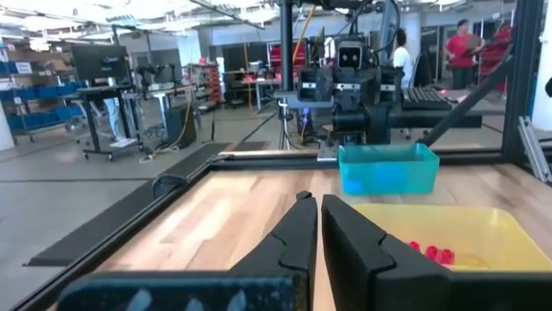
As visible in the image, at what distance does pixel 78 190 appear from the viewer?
2631 mm

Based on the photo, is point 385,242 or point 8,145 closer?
point 385,242

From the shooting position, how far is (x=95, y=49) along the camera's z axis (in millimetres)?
3599

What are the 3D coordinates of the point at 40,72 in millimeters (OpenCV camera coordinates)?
(-3092, -1093, 4189)

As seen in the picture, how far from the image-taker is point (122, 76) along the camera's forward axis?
12.558ft

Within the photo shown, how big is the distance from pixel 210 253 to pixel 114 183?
2.62 meters

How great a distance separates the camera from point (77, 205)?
2364 mm

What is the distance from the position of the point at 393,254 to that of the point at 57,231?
2499 millimetres

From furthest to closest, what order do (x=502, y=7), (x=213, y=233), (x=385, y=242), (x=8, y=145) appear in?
(x=8, y=145)
(x=502, y=7)
(x=213, y=233)
(x=385, y=242)

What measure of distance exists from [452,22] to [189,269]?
14.003 feet

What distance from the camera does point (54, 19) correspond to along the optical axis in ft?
13.66

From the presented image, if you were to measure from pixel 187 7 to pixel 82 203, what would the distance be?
9.367ft

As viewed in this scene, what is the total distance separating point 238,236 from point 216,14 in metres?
4.25

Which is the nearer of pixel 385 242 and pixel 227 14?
pixel 385 242

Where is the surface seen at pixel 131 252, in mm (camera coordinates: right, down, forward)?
(-184, 124, 404)

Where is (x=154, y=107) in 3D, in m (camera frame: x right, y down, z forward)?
(-1.596, -0.641, 4.163)

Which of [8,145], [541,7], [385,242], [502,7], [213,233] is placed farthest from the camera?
[8,145]

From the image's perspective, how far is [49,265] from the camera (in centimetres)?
174.6

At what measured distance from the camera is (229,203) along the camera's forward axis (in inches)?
19.69

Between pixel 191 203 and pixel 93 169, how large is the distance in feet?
9.92

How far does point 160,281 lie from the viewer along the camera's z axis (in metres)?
0.04

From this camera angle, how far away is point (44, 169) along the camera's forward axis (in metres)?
3.20

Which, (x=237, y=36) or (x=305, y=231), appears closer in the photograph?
(x=305, y=231)
